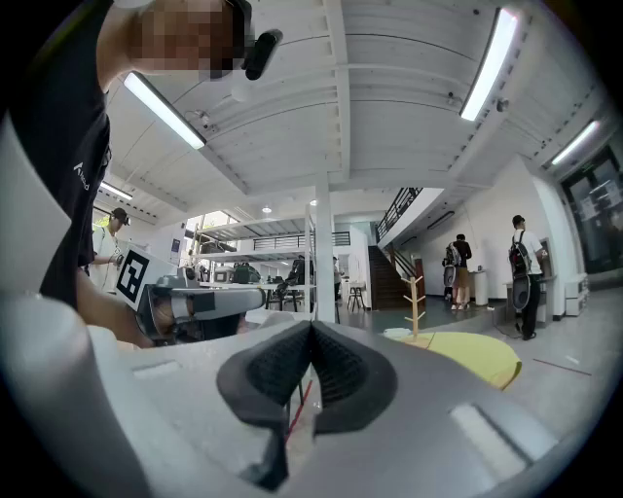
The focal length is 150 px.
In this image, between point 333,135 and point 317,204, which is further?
point 317,204

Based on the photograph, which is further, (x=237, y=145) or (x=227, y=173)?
(x=227, y=173)

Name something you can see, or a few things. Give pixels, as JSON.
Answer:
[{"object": "yellow table", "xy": [473, 354]}]

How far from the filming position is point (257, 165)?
2.323 metres

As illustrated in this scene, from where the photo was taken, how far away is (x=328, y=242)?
2283 mm

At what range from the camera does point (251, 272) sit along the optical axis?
202.6 cm

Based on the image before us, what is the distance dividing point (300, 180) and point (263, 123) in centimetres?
122.5

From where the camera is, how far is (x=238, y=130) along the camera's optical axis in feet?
5.260

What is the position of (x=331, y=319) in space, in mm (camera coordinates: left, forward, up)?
(-276, 2043, -1066)

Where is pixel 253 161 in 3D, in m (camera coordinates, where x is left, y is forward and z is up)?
(1.022, 2.226, 1.484)

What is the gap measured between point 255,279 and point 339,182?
7.051ft

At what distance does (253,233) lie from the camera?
8.160ft

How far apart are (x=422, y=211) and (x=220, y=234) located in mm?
4782

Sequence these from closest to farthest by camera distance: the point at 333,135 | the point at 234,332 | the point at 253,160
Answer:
1. the point at 234,332
2. the point at 333,135
3. the point at 253,160

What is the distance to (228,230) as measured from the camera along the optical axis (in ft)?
7.244

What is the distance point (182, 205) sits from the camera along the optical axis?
310.7 cm

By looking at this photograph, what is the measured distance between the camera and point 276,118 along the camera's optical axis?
4.935ft

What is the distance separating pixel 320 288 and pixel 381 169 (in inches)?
93.74
